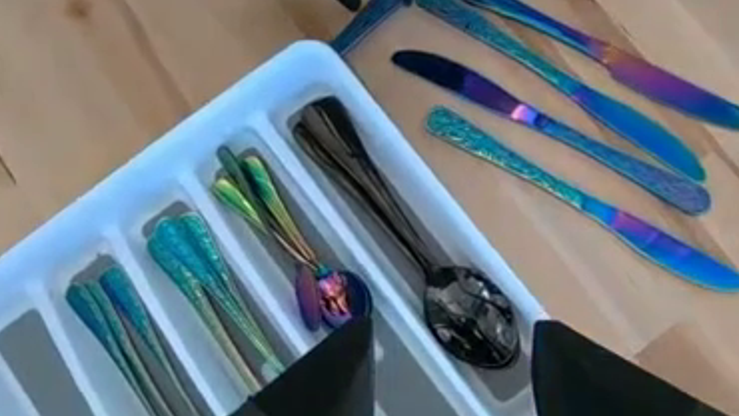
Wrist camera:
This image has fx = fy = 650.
Please compute the straight-line distance between the surface at (x=22, y=323) and the surface at (x=294, y=197).
a: 11.3 centimetres
b: 19.3 centimetres
=> b
Find the real distance, not the image one, between the surface at (x=296, y=179) and the surface at (x=708, y=373).
a: 44.4 centimetres
b: 28.5 centimetres
c: 11.8 centimetres
d: 18.3 centimetres
=> b
I need to know which of the surface at (x=172, y=69) and the surface at (x=708, y=373) is farther from the camera.
a: the surface at (x=708, y=373)
b: the surface at (x=172, y=69)
=> b
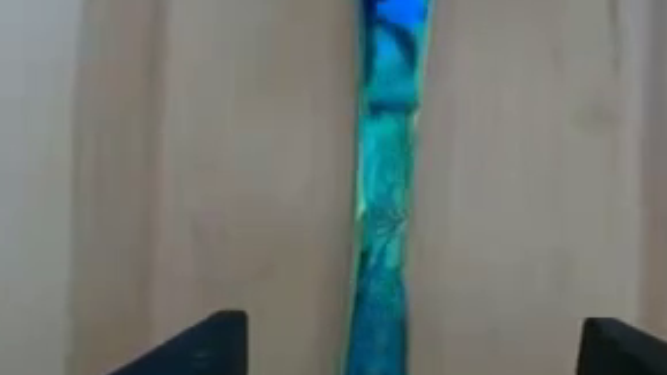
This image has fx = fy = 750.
Please compute the straight-line distance between the surface at (x=35, y=63) and the surface at (x=343, y=362).
a: 7.8 centimetres
b: 14.4 centimetres
=> a
Find the real distance, not the image one, between the surface at (x=355, y=371) and the surface at (x=116, y=314).
a: 4.4 centimetres
b: 9.7 centimetres
c: 21.3 centimetres
d: 46.6 centimetres
=> a
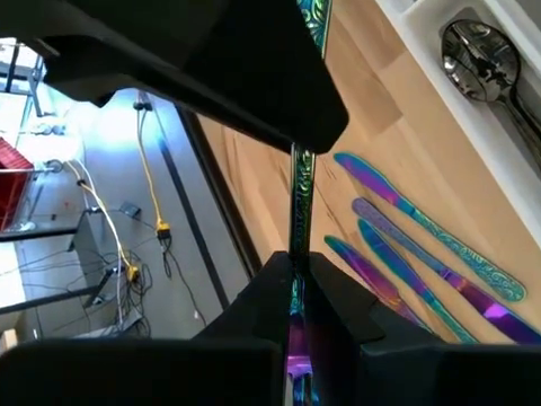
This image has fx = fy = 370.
Please compute the straight-line distance between the surface at (x=145, y=109) and the surface at (x=493, y=191).
a: 978.2 centimetres
b: 2058.1 centimetres
c: 221.0 centimetres
d: 465.0 centimetres
=> c
Find the real distance, not the image one, between the surface at (x=205, y=47) and the surface at (x=192, y=248).
a: 338.2 centimetres
b: 195.8 centimetres
=> b
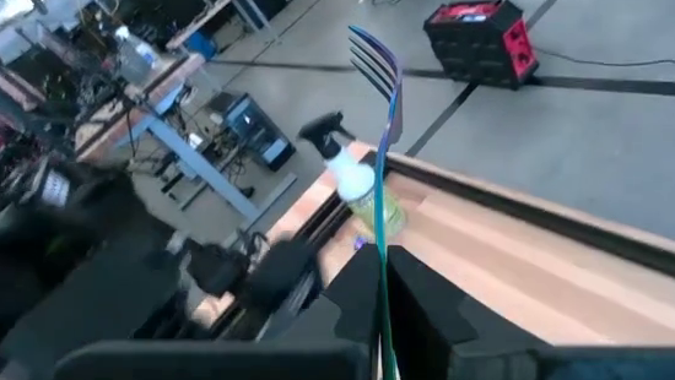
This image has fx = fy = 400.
Please compute the straight-line distance between the surface at (x=506, y=142) and the surface at (x=576, y=16).
a: 58.1 centimetres
b: 135.5 centimetres
c: 206.9 centimetres
d: 88.8 centimetres
=> d
Find the real distance, not the image one, between the surface at (x=589, y=288) and the surface at (x=194, y=196).
a: 139.6 centimetres
b: 303.5 centimetres
c: 205.9 centimetres
d: 94.7 centimetres
=> b
